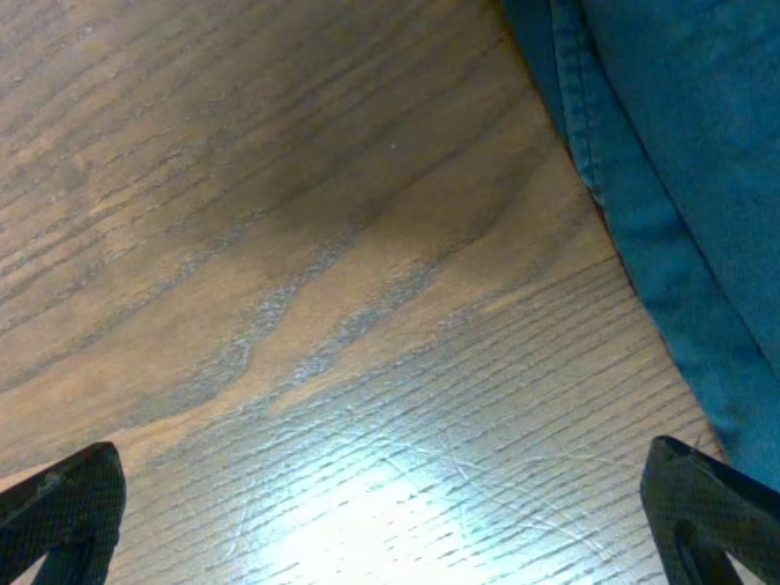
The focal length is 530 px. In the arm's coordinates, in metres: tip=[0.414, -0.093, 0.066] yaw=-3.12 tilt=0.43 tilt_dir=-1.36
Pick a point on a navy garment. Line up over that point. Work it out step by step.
Navy garment: pixel (725, 103)
Going straight down, the gripper lands at: (400, 396)
Gap right in the image: about 0.096 m
Gap up in the image: about 0.090 m
Image right, in the arm's axes = (cos(yaw), sin(yaw)) = (cos(-3.12), sin(-3.12)) = (-1.000, -0.022)
Image up, in the arm's axes = (-sin(yaw), cos(yaw)) = (0.022, -1.000)
Move = gap right * image right + gap up * image up = 0.096 * (-1.000, -0.022) + 0.090 * (0.022, -1.000) = (-0.094, -0.092) m
Goal = tip + move = (0.414, -0.093) + (-0.094, -0.092) = (0.320, -0.185) m
Distance to move = sqrt((-0.094)^2 + (-0.092)^2) = 0.132 m
Already lined up (within 0.02 m)? 0.132 >= 0.02, so no
